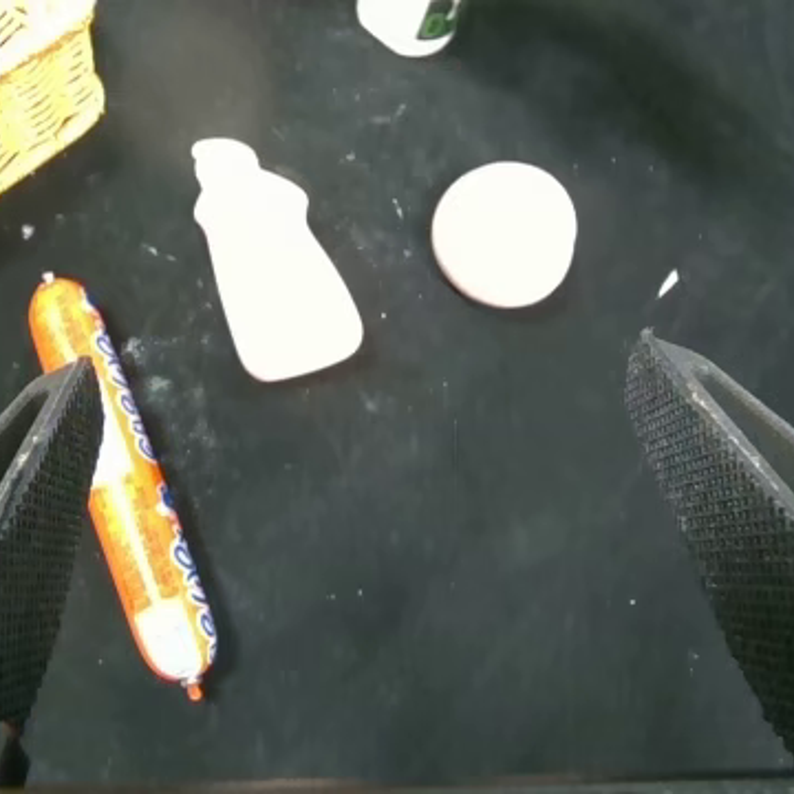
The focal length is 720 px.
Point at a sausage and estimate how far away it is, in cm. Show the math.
Location: (120, 497)
Endpoints: (49, 276), (198, 700)
Apparent span = √((198 - 49)² + (700 - 276)²) = 449 px
Physical span ≈ 17.5 cm
Depth = focal length · physical span / apparent span = 720 · 17.5 / 449 = 28.1 cm
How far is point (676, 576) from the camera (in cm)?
31.2
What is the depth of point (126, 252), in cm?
32.6
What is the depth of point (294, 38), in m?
0.39
